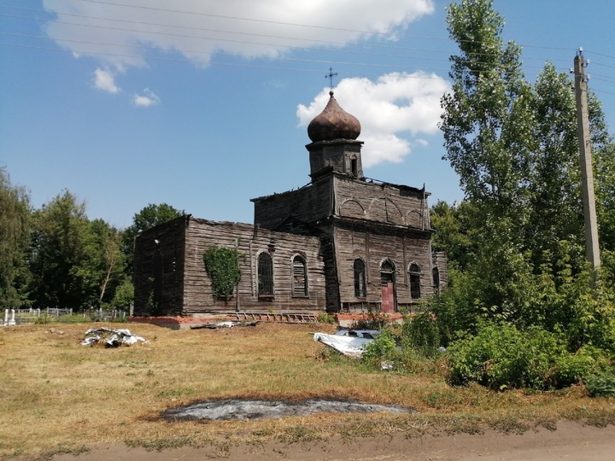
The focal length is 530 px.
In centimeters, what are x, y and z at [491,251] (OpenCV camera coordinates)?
(528, 60, 1510)

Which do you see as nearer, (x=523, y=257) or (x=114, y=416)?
(x=114, y=416)

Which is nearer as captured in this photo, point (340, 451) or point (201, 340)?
point (340, 451)

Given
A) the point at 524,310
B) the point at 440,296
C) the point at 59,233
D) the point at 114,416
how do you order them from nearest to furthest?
1. the point at 114,416
2. the point at 524,310
3. the point at 440,296
4. the point at 59,233

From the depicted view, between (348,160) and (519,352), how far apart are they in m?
25.5

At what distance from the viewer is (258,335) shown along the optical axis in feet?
69.8

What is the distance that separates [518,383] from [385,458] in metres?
5.03

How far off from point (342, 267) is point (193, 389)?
19695 mm

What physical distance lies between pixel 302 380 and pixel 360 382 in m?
1.29

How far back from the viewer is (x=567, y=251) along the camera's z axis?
13836 mm

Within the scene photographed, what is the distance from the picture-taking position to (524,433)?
7762 mm

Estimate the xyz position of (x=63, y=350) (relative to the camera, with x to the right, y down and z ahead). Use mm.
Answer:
(-8081, 3977, 17438)

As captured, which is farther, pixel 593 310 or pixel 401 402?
pixel 593 310

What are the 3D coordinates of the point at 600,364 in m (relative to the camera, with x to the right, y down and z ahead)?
(5.90, 2.71, 10.62)

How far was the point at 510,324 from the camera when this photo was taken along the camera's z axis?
12.4 meters

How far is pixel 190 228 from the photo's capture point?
24797 mm

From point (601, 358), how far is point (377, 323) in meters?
10.9

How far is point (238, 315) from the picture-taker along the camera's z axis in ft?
83.3

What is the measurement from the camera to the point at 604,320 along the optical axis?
11.5m

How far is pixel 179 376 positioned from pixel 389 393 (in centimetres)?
538

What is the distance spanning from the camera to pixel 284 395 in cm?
1003

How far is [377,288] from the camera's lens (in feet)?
105

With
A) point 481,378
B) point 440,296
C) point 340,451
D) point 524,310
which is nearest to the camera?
point 340,451
